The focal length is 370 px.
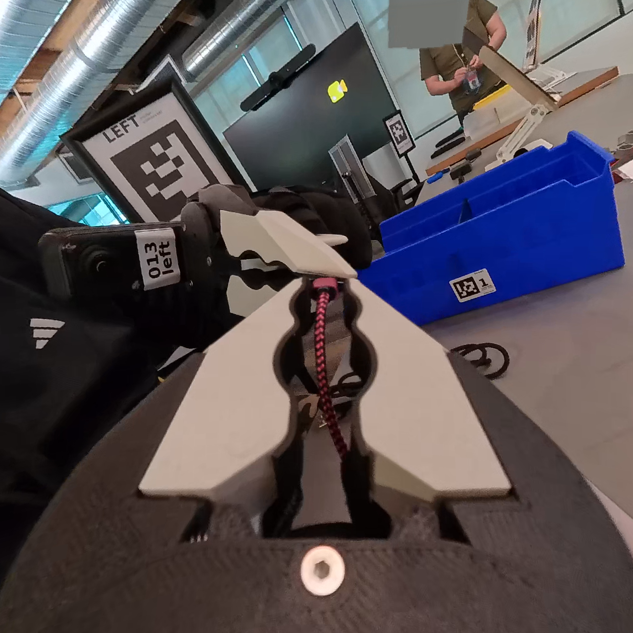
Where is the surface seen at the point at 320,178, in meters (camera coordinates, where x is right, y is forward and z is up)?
(0.046, 3.772, 1.421)

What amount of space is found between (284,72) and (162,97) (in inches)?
122.18

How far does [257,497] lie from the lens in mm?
70

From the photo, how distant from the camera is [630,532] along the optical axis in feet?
0.527

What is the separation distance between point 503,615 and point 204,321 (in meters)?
0.440

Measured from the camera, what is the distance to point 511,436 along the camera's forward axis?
72 millimetres

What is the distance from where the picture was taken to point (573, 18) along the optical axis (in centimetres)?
362.6

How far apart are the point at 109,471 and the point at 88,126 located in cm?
83.1

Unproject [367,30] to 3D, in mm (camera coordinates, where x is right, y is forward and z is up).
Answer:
(595, 4267, 3339)

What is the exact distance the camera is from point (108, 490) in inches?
2.51

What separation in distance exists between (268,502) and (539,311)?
13.97 inches

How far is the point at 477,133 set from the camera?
171.4 cm

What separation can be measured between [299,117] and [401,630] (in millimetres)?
4037

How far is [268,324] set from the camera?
10.4 cm

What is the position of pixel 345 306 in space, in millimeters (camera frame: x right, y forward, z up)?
(10, 127, 4)

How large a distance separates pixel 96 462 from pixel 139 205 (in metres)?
0.789

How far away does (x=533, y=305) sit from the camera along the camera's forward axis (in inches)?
14.17

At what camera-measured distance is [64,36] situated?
3.529 meters
